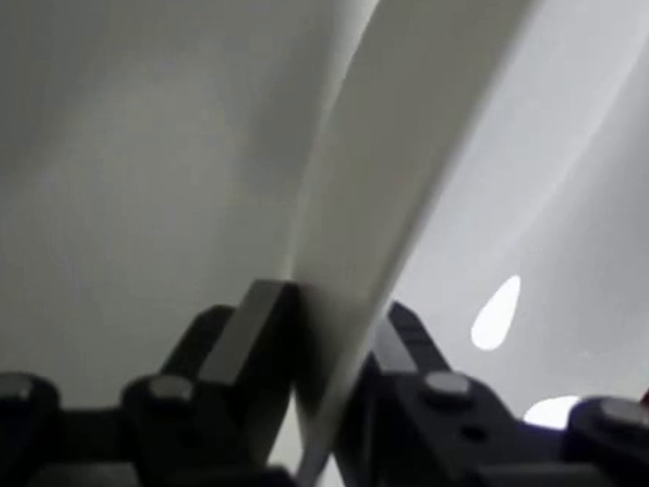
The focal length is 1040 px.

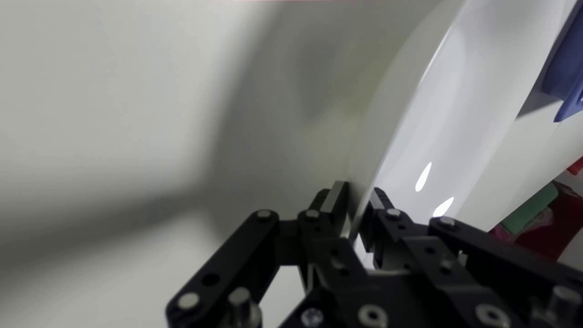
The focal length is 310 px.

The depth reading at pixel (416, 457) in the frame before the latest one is 5 inches.
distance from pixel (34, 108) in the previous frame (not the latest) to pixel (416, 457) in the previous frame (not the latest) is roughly 3 inches
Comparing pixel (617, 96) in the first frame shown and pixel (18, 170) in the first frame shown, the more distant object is pixel (617, 96) in the first frame shown.
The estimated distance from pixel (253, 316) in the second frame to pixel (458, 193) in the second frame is 9 inches.
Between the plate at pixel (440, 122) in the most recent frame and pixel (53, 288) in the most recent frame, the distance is 10 inches.
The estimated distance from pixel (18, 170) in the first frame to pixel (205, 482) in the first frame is 3 inches.
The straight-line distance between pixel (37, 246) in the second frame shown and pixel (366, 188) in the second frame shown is 5 inches.
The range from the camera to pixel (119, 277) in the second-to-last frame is 8 inches.
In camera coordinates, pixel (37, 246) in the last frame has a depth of 5 inches.
